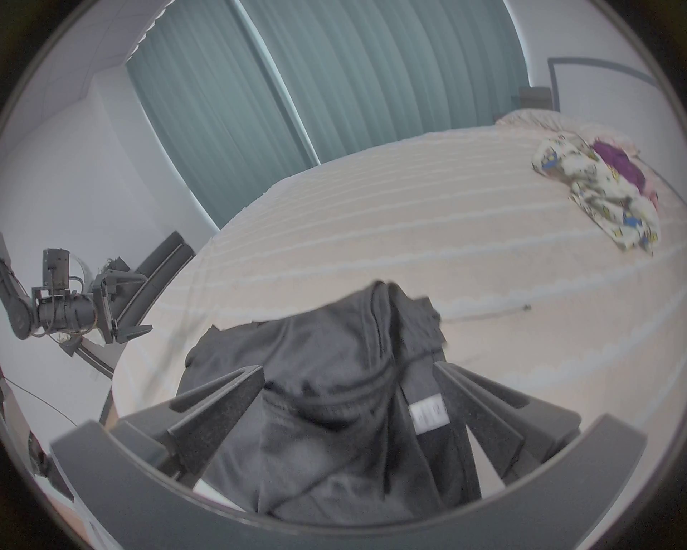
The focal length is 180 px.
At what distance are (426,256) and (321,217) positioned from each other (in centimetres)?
26.7

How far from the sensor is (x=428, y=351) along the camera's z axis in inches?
4.69

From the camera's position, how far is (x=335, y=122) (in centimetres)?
110.3

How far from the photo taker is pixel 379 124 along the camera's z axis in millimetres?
1067

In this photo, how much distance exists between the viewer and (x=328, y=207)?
440mm

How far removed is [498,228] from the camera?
196mm

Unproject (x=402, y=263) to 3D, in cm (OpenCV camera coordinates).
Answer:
(7.1, -1.5, 21.9)

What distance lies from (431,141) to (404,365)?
0.889 metres

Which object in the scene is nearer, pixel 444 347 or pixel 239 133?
pixel 444 347

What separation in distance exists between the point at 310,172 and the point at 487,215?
99.6 cm

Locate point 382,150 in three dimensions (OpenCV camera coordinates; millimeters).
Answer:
(187, -590, 768)

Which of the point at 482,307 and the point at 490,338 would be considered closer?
the point at 490,338

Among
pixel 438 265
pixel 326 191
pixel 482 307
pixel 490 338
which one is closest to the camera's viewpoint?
pixel 490 338

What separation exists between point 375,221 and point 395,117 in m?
1.255

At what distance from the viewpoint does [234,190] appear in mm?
1621

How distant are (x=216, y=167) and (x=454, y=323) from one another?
7.096 ft

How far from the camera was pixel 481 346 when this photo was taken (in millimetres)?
122

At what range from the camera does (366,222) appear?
0.318 metres

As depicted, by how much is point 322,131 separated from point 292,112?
269 mm

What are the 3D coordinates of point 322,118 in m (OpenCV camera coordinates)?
(-0.149, -1.135, 1.090)

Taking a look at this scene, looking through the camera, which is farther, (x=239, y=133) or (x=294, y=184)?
(x=239, y=133)

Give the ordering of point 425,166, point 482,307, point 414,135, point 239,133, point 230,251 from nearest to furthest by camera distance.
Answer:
point 482,307
point 425,166
point 230,251
point 414,135
point 239,133

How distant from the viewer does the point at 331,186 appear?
0.571m
